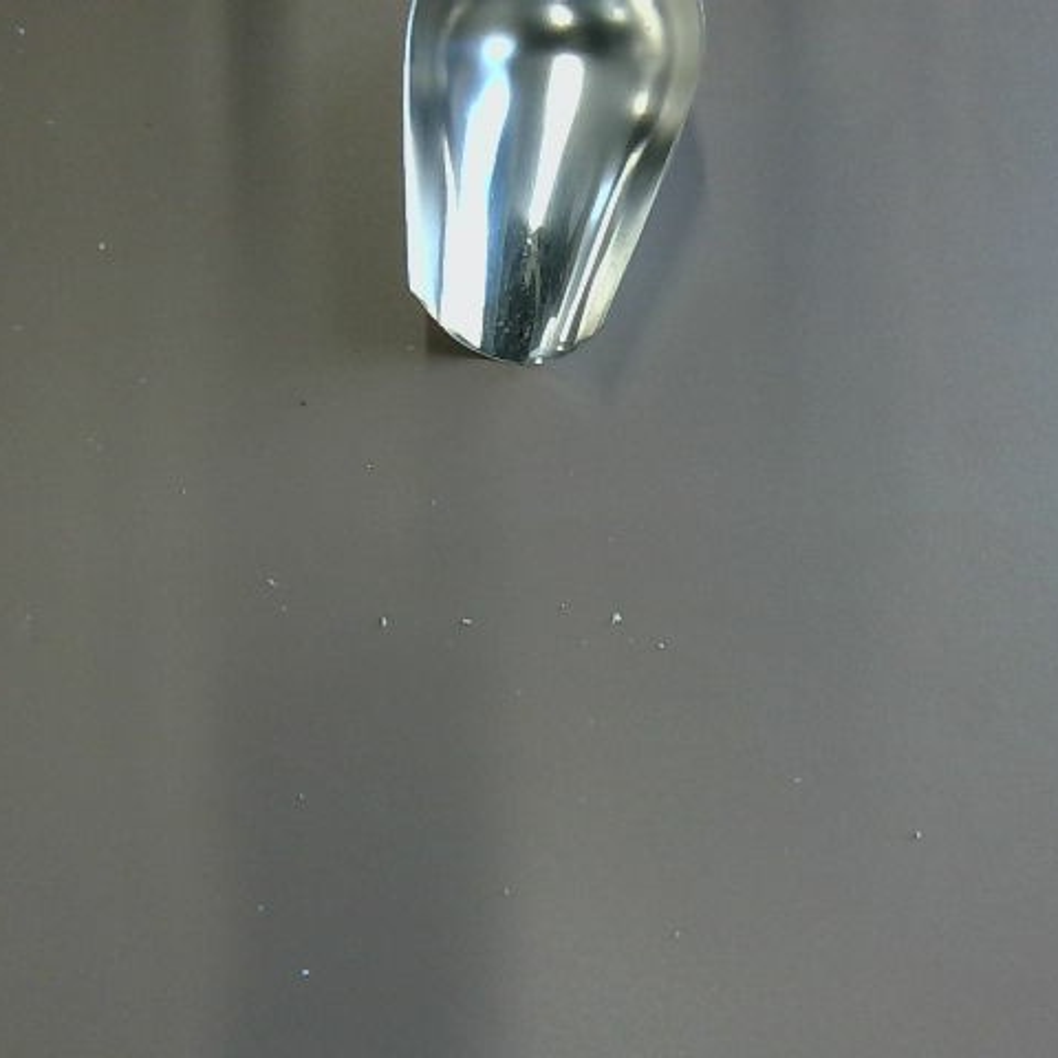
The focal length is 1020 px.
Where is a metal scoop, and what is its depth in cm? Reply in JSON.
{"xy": [543, 104], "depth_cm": 34.0}
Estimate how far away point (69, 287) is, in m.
0.372
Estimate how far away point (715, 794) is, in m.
0.338
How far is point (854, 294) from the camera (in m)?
0.350
